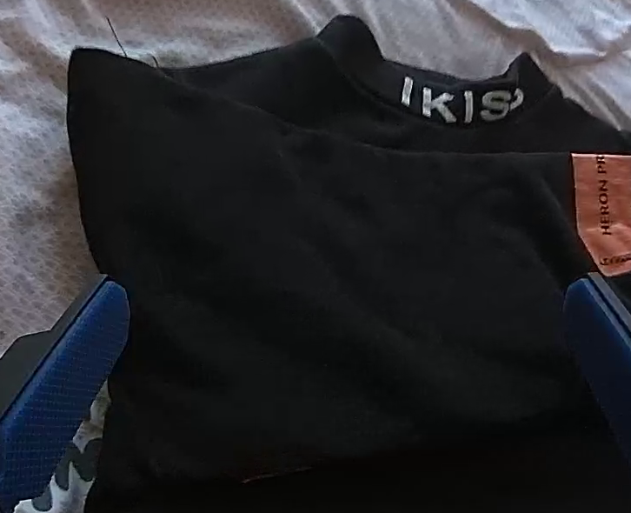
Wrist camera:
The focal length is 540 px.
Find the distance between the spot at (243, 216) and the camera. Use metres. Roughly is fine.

Looks like 0.19 m.

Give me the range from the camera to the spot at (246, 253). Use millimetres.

The spot at (246, 253) sits about 182 mm away.

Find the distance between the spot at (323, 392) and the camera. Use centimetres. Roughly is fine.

The spot at (323, 392) sits about 17 cm away.

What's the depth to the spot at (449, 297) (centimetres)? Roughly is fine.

I'd say 22 cm.

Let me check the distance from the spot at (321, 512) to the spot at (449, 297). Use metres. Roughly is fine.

Looks like 0.10 m.

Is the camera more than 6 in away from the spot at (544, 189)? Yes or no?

Yes

